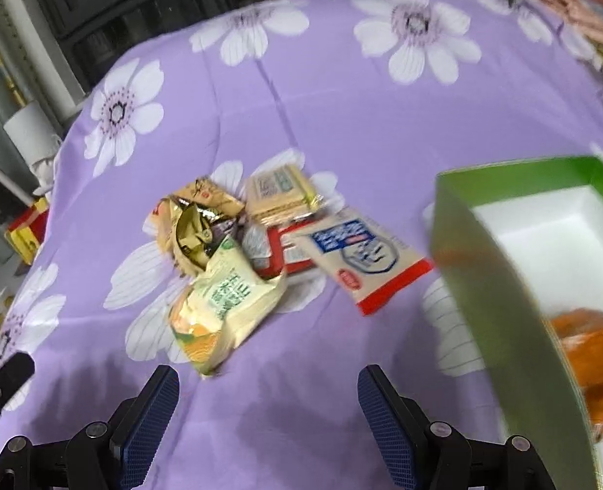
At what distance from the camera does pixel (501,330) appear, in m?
It's 0.122 meters away.
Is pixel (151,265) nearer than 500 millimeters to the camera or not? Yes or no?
yes
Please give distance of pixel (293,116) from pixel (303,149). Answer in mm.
I'd say 94 millimeters.
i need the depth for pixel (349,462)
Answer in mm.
Its depth is about 125 millimeters.
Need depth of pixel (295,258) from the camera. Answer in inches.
Depth: 8.7 inches.
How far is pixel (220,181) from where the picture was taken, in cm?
About 33.8 centimeters.
